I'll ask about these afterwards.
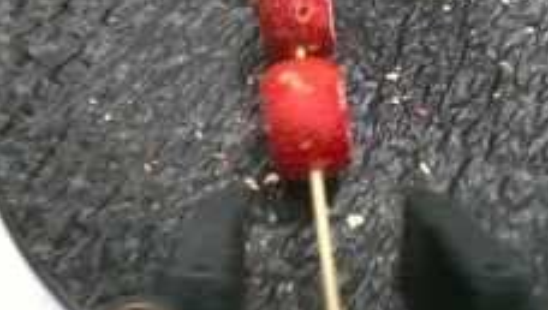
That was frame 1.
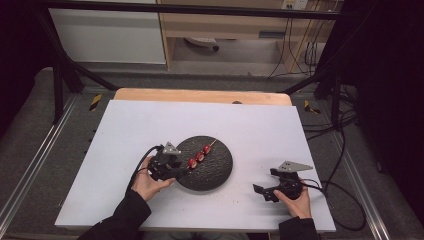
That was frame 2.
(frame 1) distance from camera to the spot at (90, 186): 13 centimetres
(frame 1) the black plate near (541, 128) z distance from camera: 16 centimetres
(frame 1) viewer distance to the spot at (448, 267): 8 centimetres
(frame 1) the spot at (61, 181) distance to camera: 13 centimetres
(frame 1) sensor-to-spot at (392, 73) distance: 17 centimetres
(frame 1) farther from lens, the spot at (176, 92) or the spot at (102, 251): the spot at (176, 92)
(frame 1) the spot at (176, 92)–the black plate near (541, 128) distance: 11 centimetres
